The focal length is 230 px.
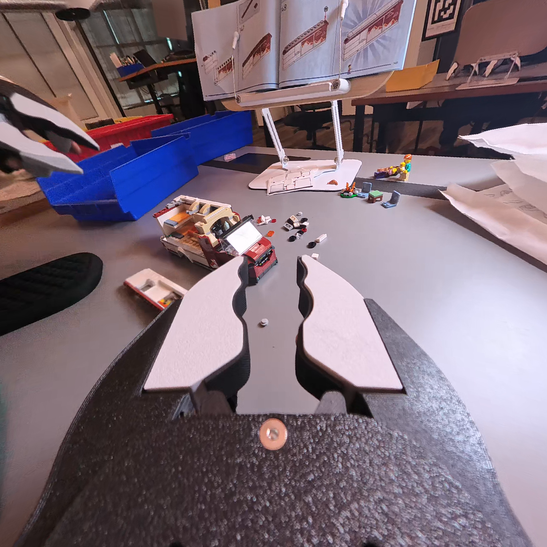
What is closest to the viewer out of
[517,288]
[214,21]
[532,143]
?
[517,288]

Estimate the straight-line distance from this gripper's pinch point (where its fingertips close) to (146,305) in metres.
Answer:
0.215

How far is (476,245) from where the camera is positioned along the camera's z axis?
0.267 metres

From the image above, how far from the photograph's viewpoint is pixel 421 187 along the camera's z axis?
0.389 m

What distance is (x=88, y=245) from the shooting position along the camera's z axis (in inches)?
17.12

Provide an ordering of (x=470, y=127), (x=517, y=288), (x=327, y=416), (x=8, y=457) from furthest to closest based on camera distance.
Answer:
(x=470, y=127)
(x=517, y=288)
(x=8, y=457)
(x=327, y=416)

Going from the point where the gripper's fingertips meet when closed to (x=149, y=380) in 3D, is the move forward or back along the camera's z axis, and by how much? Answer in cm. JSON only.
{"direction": "back", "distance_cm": 8.0}

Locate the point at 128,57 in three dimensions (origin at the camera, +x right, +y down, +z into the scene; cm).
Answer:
(-193.4, -287.7, 305.2)

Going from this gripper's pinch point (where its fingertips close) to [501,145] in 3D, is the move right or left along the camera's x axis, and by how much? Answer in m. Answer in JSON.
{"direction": "right", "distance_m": 0.267}

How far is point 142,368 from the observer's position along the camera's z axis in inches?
2.64

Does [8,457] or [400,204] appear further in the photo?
[400,204]

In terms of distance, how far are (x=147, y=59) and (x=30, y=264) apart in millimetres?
3883

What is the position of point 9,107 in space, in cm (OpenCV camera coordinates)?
(-32.4, -20.3, 28.1)

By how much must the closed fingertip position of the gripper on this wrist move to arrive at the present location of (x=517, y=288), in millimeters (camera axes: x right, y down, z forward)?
(229, 22, 71)

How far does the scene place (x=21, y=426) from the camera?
7.67 inches

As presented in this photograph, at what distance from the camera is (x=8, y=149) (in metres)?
0.261

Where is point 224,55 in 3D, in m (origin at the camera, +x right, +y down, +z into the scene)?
(-0.090, -0.398, 0.419)

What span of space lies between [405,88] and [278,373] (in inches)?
73.12

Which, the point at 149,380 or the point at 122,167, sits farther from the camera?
the point at 122,167

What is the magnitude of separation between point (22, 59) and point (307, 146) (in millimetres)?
6649

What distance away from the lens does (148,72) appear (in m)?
2.808

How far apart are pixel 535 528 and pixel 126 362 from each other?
20.5cm

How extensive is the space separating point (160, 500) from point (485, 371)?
21.9cm

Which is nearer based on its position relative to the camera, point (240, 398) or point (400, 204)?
point (240, 398)

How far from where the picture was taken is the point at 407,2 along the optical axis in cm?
27.7

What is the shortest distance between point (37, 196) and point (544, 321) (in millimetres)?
1071

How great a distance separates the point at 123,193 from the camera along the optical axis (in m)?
0.444
